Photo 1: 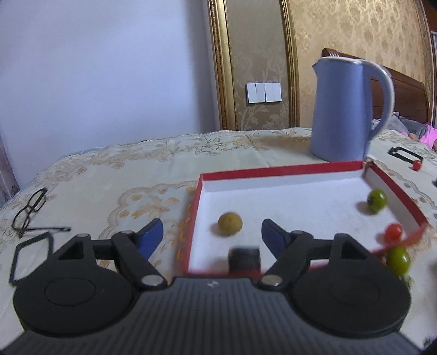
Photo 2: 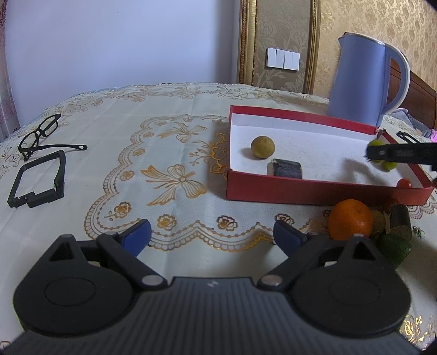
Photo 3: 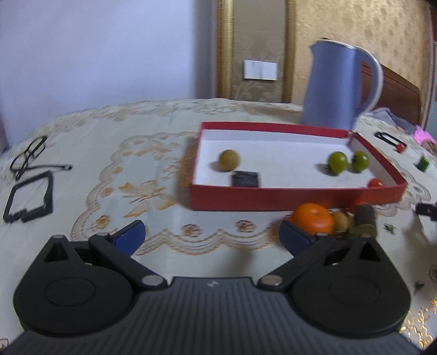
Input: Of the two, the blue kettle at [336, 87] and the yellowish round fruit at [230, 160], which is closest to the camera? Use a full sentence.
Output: Looking at the blue kettle at [336, 87] and the yellowish round fruit at [230, 160], the camera sits closer to the yellowish round fruit.
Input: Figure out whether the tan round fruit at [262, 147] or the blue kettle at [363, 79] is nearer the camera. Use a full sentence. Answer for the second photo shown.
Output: Looking at the blue kettle at [363, 79] and the tan round fruit at [262, 147], the camera sits closer to the tan round fruit.
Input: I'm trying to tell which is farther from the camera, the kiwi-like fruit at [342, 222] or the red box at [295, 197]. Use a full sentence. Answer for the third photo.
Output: Between the kiwi-like fruit at [342, 222] and the red box at [295, 197], the more distant from the lens is the red box.
